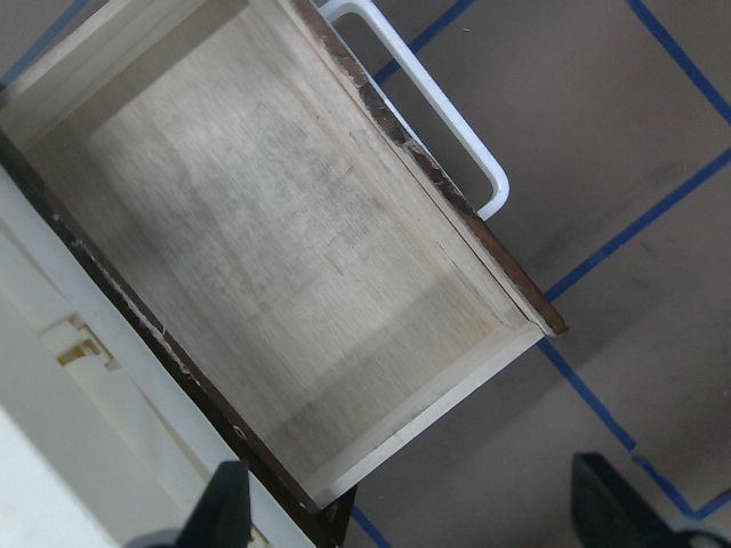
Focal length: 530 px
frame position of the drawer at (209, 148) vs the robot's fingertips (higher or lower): Higher
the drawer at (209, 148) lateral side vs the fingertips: Left
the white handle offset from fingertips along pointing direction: 187 millimetres
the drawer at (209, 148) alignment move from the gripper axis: Left by 122 millimetres, up by 126 millimetres
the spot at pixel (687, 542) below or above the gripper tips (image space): Below
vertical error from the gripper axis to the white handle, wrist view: Up by 178 millimetres
